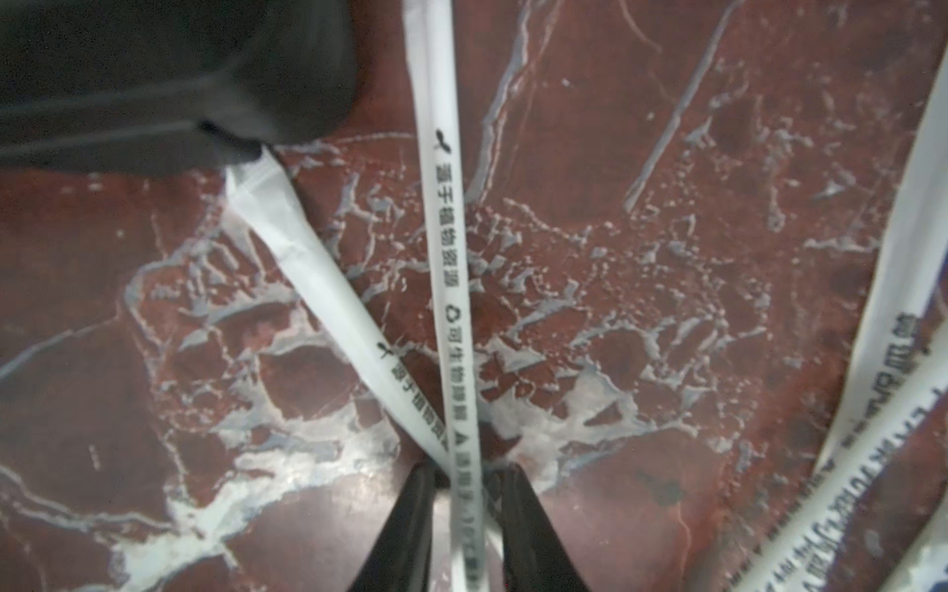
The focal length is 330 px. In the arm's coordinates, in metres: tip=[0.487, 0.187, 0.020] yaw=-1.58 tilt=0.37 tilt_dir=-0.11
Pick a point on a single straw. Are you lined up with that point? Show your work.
Single straw: at (451, 257)
Spot straight below the gripper: (469, 481)
Offset right in the picture ≈ -0.006 m
Offset up in the picture ≈ 0.060 m
Picture right, in the arm's axes = (cos(yaw), sin(yaw)) = (cos(-1.58), sin(-1.58)) = (-0.009, -1.000)
Picture up, in the arm's axes = (-sin(yaw), cos(yaw)) = (1.000, -0.009)
Move = offset right * picture right + offset up * picture up = -0.006 * (-0.009, -1.000) + 0.060 * (1.000, -0.009) = (0.060, 0.005) m
New position = tip + move = (0.487, 0.187) + (0.060, 0.005) = (0.547, 0.192) m
Length of the move = sqrt(0.060^2 + 0.005^2) = 0.060 m
Lined up (within 0.02 m)? 0.060 >= 0.02, so no
